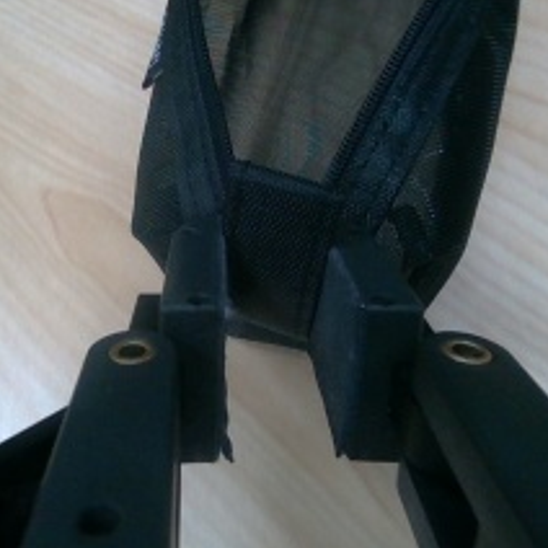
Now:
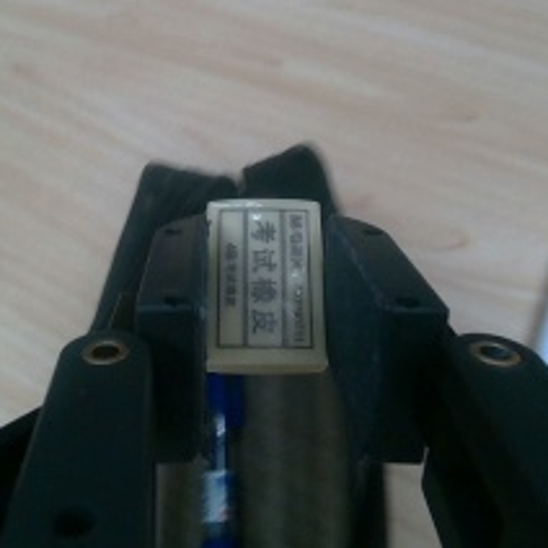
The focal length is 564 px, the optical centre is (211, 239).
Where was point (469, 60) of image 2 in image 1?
out of view
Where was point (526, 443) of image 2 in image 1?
on the gripper
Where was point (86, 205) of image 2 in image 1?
out of view
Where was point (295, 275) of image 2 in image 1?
out of view
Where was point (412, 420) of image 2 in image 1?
on the gripper
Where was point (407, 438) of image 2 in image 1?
on the gripper
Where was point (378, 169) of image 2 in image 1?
out of view
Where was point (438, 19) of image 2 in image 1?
out of view
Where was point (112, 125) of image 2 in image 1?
out of view
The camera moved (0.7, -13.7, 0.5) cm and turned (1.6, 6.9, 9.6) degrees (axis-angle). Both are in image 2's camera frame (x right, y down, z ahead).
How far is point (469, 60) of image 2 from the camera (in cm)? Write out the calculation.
Match in image 1: out of view, so can't triangulate
Depth ~ 27.4 cm
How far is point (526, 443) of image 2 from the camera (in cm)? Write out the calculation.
Match in image 1: it moves with the camera, so can't triangulate
Depth ~ 5.6 cm
